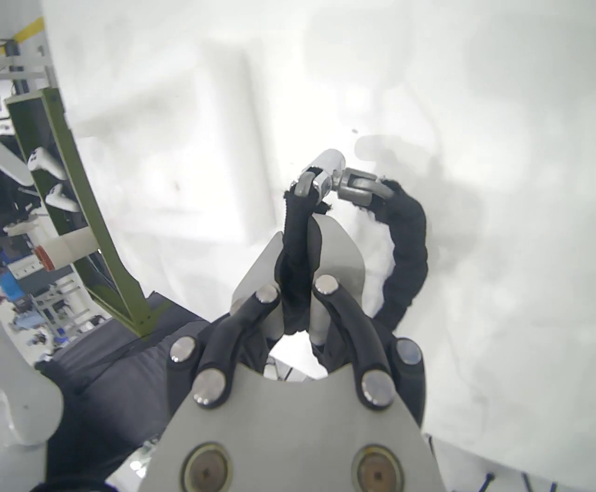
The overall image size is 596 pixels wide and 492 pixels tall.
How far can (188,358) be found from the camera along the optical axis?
6.6 cm

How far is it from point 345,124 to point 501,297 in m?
0.179

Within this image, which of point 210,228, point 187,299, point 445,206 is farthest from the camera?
point 187,299

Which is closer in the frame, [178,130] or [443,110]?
[443,110]

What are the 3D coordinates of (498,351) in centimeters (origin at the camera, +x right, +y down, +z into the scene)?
(17.6, 10.1, 18.6)

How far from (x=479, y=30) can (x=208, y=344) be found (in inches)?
7.85

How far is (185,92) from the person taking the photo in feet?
0.579

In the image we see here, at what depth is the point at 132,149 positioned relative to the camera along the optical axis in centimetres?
26.8

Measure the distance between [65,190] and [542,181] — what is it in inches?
38.19

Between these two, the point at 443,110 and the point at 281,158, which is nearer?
the point at 443,110

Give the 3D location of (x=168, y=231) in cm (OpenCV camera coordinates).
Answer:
(-15.3, -0.7, 26.0)

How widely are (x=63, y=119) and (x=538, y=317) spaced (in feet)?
2.523

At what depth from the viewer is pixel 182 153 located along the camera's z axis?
9.27 inches

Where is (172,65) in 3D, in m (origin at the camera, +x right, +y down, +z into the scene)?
(-0.090, -0.123, 0.151)

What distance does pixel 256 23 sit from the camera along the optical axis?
0.159m

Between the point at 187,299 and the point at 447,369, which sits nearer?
the point at 447,369

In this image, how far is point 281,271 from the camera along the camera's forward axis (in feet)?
0.354

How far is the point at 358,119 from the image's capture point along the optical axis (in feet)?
0.523

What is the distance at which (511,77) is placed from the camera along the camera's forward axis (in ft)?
0.370

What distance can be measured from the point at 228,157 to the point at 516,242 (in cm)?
21.6

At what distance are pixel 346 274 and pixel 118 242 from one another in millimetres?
526

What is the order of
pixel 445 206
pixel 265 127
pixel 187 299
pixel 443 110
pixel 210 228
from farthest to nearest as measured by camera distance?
1. pixel 187 299
2. pixel 210 228
3. pixel 265 127
4. pixel 445 206
5. pixel 443 110

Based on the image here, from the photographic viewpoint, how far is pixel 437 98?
133mm
